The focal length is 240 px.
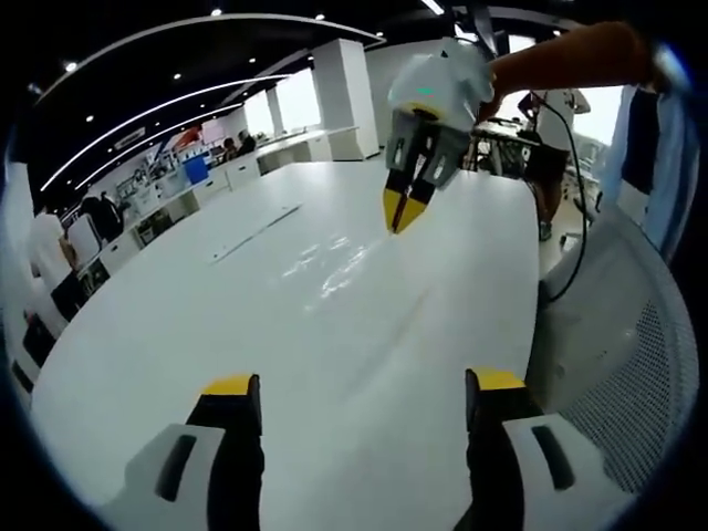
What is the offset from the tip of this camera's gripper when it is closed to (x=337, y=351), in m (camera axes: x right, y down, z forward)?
(-0.021, 0.046, 0.126)

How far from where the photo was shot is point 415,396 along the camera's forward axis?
0.638 ft

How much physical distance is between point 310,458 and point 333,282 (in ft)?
0.797

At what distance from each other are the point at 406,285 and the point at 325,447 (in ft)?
0.748

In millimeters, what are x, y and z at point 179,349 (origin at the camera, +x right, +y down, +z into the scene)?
(-281, 131, 268)

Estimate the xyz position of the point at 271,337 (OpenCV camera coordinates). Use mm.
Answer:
(-113, 93, 276)

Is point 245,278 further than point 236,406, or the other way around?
point 245,278

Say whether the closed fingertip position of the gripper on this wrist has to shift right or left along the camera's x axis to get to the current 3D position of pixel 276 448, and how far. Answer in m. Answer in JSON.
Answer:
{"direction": "left", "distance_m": 0.077}

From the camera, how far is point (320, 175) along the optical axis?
2.864 feet

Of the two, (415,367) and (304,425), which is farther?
(415,367)

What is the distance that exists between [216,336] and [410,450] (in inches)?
11.49

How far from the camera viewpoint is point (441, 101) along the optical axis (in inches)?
5.06

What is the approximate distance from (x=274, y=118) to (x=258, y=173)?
4.222m

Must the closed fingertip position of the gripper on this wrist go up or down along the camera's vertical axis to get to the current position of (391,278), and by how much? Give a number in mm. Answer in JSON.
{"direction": "up", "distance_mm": 32}

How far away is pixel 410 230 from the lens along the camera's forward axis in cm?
43.1

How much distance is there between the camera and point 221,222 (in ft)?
2.151

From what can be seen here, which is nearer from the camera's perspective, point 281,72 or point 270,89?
point 281,72

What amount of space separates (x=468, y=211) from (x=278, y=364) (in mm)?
464

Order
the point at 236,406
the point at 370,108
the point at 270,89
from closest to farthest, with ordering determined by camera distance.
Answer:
the point at 236,406, the point at 370,108, the point at 270,89

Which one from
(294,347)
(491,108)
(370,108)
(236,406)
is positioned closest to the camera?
(236,406)

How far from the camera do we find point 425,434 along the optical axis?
16.2cm

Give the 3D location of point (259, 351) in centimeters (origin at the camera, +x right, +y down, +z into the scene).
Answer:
(-12.5, 10.8, 26.1)

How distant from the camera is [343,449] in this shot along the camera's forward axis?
0.160 metres

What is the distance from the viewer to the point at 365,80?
3.411m

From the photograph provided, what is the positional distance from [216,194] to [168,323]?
2128 mm

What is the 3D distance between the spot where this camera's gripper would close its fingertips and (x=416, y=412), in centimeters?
11.7

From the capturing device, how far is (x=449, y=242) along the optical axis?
0.385m
